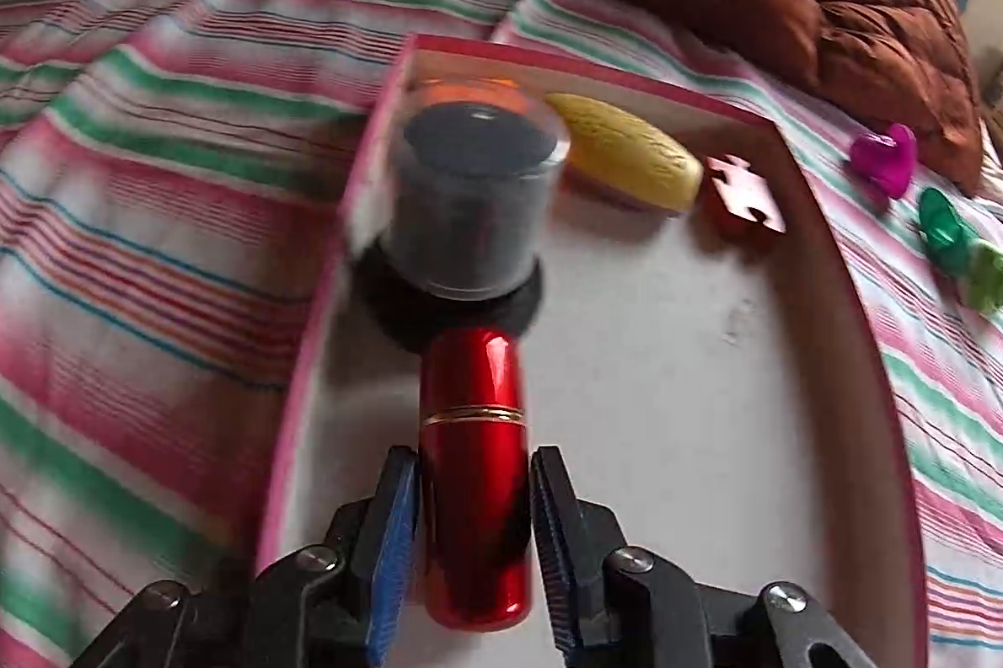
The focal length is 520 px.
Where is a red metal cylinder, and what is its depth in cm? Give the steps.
Pixel: (473, 427)
Endpoints: (423, 481), (527, 477)
Apparent size = sqrt((527 - 423)**2 + (481 - 477)**2) = 104 px
Physical size ~ 2.2 cm
Depth = focal length * physical size / apparent size = 520 * 2.2 / 104 = 11.0 cm
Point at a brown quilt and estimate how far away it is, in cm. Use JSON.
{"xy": [871, 40], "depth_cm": 31.3}
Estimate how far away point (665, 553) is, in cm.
13.1
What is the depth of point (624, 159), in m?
0.182
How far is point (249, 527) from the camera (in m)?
0.120
